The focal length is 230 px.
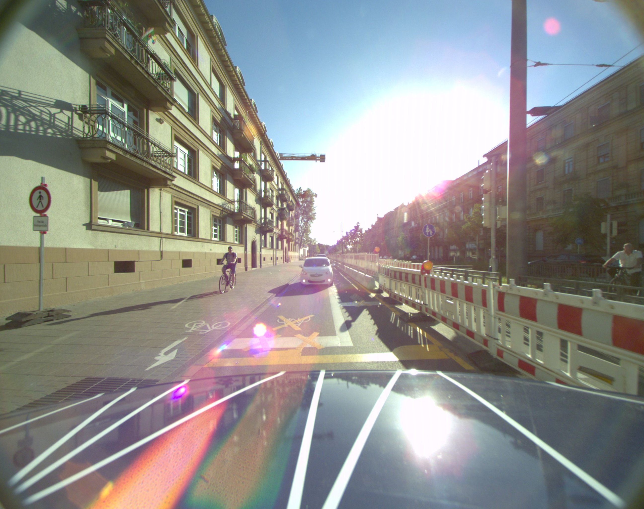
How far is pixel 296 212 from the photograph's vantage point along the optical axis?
54.3 m

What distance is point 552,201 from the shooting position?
28.3 meters

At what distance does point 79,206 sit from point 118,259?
78.3 inches

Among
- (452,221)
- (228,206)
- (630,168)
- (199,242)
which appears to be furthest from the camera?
(452,221)

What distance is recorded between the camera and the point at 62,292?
614 centimetres

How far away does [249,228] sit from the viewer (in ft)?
69.6

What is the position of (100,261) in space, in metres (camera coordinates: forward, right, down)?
(7.19, -7.08, 0.13)

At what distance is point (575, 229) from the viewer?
21.3m

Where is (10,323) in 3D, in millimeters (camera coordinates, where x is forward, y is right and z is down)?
(5007, -6931, 1467)

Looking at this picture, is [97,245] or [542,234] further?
[542,234]

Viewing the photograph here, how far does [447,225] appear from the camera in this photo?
5311cm

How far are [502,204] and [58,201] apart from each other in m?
12.5

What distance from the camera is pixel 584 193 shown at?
69.0 ft

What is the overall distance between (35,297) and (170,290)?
410 centimetres

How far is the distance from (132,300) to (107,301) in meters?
0.66

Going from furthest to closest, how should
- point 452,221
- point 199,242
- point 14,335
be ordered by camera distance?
point 452,221 → point 199,242 → point 14,335

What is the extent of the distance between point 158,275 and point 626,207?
124 feet

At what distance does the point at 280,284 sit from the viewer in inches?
484

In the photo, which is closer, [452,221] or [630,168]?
[630,168]

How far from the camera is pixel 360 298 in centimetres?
826

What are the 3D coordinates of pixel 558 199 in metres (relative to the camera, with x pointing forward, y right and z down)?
(27.83, 28.93, -7.10)

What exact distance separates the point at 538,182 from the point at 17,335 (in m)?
45.2

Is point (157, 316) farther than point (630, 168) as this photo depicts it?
No
